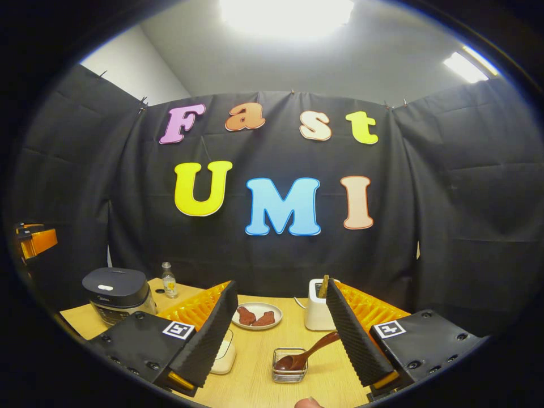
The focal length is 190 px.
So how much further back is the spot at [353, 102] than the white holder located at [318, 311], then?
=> The depth of the spot at [353, 102] exceeds that of the white holder located at [318, 311] by 571 mm.
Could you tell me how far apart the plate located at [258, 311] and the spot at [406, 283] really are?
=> The actual distance between the plate located at [258, 311] and the spot at [406, 283] is close to 773 mm.
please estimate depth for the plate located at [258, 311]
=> Relative to the camera, the plate located at [258, 311] sits at a depth of 608 mm.
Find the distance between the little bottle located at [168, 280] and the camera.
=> The little bottle located at [168, 280] sits 648 mm from the camera.
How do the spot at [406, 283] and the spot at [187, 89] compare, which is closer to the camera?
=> Comparing how far the spot at [406, 283] and the spot at [187, 89] are from the camera, the nearer is the spot at [406, 283].
